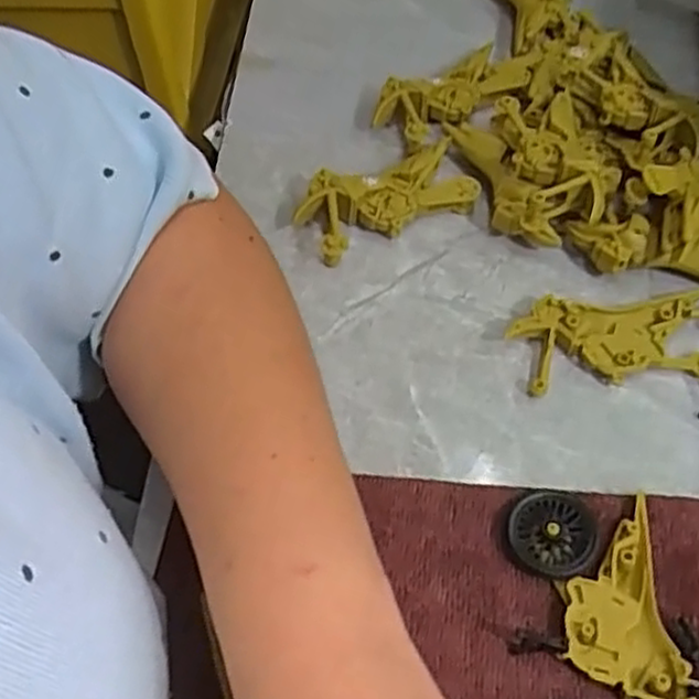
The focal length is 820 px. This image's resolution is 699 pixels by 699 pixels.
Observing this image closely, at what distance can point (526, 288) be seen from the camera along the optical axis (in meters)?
0.437

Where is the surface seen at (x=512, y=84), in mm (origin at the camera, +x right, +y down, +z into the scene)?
(102, -166, 509)

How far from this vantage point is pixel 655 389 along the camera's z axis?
39.7 centimetres

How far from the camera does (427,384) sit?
0.406 metres

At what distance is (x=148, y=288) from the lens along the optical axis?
0.324 meters

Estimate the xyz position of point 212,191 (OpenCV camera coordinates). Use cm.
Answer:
(-5.6, -6.5, 33.5)

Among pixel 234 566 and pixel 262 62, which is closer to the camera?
pixel 234 566

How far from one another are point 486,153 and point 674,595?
263mm

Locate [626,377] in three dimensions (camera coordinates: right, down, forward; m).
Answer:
(0.133, 0.013, 0.396)

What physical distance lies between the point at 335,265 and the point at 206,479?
19.1 cm

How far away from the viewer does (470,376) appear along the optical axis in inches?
16.10

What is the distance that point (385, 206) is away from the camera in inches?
17.93

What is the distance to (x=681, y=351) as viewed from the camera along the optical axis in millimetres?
406

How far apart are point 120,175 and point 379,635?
0.607 ft

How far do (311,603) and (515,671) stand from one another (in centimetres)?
11.7

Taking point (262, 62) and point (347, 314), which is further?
point (262, 62)

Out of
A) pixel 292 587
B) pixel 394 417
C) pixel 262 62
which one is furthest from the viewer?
pixel 262 62

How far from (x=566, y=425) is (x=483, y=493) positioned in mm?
58

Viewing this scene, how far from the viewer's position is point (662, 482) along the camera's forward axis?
1.203ft

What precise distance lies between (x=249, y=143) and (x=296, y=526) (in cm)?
33.8

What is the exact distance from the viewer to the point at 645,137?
43.6 cm

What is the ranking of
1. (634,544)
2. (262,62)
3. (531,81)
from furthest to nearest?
(262,62), (531,81), (634,544)

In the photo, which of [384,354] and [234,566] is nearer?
[234,566]
